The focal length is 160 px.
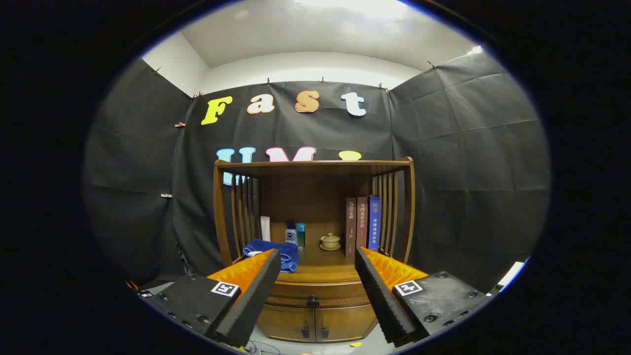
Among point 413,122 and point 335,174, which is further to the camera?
point 413,122

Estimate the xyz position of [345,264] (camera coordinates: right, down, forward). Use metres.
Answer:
(0.092, 0.322, 0.494)

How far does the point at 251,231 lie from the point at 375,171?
56.4 cm

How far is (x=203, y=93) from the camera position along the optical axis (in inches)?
42.49

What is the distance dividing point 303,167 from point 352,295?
48.2cm

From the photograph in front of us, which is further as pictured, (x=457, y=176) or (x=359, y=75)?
(x=359, y=75)

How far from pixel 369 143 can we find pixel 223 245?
114.0cm

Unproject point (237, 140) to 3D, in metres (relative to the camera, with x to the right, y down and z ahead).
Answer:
(-0.612, -0.374, 1.060)

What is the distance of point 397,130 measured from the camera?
112.3 centimetres

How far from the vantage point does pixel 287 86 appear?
114.1cm

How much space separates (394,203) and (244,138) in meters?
1.096

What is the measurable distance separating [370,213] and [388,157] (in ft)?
2.502

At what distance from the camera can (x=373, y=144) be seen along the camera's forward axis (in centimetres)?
113.3

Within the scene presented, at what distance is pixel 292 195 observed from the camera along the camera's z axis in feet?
2.434

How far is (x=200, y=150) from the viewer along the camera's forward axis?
1.015 meters

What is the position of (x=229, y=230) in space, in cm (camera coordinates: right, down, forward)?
(-62.1, 36.4, 95.6)

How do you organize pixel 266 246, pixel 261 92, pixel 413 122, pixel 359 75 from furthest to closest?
pixel 359 75 > pixel 261 92 > pixel 413 122 > pixel 266 246

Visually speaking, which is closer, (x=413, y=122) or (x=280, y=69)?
(x=413, y=122)

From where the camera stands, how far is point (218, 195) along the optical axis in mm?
390

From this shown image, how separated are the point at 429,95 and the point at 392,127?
0.473 meters

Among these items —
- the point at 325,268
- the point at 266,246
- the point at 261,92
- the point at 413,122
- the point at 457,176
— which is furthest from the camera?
the point at 261,92

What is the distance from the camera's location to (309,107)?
113.2 centimetres

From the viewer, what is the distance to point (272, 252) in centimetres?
13.3
